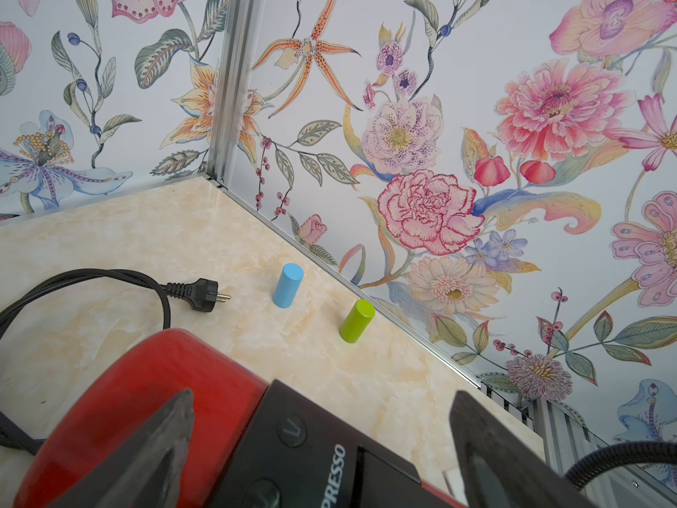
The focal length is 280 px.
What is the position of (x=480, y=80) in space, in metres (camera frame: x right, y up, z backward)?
(0.183, 0.211, -0.376)

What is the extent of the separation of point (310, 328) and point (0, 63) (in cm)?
44.0

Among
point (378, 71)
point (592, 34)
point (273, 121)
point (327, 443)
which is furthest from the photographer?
point (273, 121)

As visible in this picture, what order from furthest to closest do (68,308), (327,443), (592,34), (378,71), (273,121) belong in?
1. (273,121)
2. (378,71)
3. (592,34)
4. (68,308)
5. (327,443)

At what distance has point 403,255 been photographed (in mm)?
513

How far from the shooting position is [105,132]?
1.292 feet

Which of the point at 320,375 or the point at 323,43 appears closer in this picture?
the point at 320,375

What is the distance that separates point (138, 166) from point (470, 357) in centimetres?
66.1

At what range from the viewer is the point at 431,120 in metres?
0.416

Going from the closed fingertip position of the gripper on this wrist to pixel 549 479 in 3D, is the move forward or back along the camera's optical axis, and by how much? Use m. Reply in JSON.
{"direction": "back", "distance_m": 0.030}

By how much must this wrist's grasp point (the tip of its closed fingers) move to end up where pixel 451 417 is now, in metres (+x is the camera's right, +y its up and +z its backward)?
(0.044, -0.004, -0.005)

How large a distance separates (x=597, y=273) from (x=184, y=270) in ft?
1.834

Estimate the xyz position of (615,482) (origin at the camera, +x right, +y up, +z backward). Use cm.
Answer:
(39.2, -30.3, -43.3)

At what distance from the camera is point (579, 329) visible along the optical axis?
0.437 meters

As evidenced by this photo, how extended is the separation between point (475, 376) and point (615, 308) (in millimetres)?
228

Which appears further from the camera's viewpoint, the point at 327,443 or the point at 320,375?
the point at 320,375

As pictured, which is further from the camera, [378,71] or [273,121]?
[273,121]

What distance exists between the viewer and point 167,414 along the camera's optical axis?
0.255 ft

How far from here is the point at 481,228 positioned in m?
0.443

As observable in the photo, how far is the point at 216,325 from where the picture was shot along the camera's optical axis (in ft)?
1.124

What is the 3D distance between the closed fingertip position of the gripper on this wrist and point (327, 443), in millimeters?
22

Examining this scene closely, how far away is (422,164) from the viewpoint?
0.444 meters

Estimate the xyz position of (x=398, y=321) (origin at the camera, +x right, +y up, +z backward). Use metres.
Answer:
(0.113, -0.120, -0.554)

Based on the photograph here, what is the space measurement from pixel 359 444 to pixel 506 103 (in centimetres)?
41.6

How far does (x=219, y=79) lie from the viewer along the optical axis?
19.96 inches

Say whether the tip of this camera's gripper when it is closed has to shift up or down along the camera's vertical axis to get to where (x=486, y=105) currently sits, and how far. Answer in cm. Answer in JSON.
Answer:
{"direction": "up", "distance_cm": 23.2}
